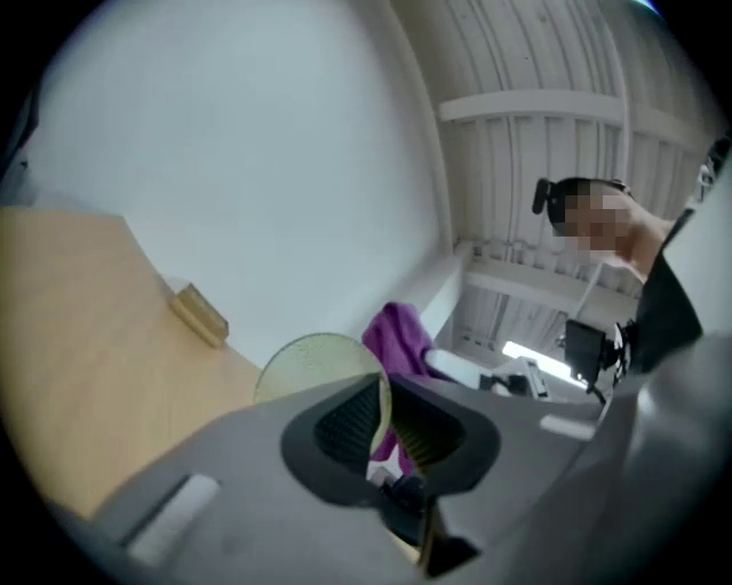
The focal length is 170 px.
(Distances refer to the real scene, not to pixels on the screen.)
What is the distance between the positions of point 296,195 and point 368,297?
0.691 meters

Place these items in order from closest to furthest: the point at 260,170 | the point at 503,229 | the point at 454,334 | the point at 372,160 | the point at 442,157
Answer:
the point at 260,170
the point at 372,160
the point at 442,157
the point at 503,229
the point at 454,334

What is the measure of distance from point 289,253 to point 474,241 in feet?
5.510

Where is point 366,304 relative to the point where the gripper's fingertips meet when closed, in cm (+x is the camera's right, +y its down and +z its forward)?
(-4.7, 4.0, 96.9)

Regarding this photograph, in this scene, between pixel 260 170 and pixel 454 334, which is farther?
pixel 454 334

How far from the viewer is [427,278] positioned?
1.385m

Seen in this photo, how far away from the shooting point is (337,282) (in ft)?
2.888

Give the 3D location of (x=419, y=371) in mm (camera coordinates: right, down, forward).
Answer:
(41, 73, 140)

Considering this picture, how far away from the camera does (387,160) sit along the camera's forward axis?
0.827 m

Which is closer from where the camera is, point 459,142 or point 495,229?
point 459,142

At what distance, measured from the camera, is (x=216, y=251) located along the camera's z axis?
47.1 centimetres

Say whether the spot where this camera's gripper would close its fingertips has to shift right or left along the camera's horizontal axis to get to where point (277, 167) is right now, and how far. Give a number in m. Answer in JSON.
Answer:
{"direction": "left", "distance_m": 0.363}

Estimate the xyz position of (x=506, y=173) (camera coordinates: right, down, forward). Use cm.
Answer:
(102.4, -90.0, 96.9)

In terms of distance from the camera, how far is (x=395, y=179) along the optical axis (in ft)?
2.989

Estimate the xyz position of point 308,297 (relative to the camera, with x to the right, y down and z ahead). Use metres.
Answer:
(-0.307, 0.037, 0.789)

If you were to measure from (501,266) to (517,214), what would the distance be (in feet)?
1.706

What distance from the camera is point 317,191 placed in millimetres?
653

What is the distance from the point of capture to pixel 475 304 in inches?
80.50

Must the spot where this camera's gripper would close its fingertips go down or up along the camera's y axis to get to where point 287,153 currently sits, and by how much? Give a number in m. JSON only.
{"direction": "up", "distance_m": 0.574}

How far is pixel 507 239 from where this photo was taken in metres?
1.310

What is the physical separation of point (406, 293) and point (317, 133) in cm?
115.1

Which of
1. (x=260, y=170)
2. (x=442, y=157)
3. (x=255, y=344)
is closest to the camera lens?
(x=260, y=170)

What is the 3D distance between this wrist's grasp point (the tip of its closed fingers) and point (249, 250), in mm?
673

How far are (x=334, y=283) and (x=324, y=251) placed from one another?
0.579 feet

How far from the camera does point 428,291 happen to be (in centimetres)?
127.9

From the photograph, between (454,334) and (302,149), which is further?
(454,334)

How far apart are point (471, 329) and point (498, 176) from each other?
2089 millimetres
